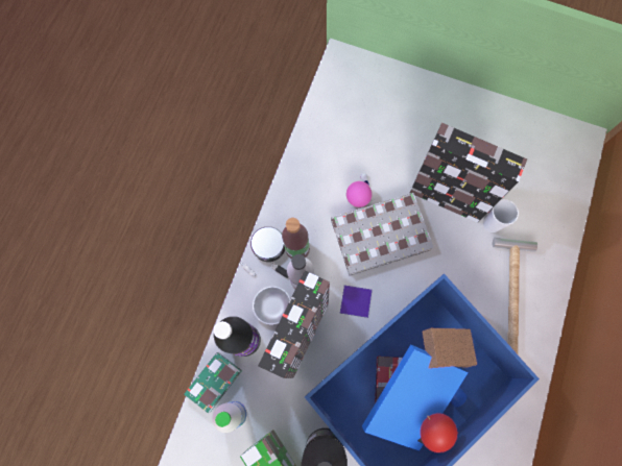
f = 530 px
- Which one is farther, camera-wise: the bowl at (270, 304) or the bottle at (236, 337)?
- The bowl.
- How far away from the viewer does the box at (450, 347) sit?
- 1.11 metres.
- What depth does the camera see point (376, 205) at?
- 1.35 metres.
- Report the depth value at the ball at (359, 194).
- 1.32 metres.
- depth of point (161, 371)
- 2.17 metres.
- Measure the ball at (359, 194) to the bowl at (270, 304), straight line.
- 0.35 metres.
- How far apart, point to point, are the bottle at (236, 337) and the box at (450, 347)?
- 0.44 metres.
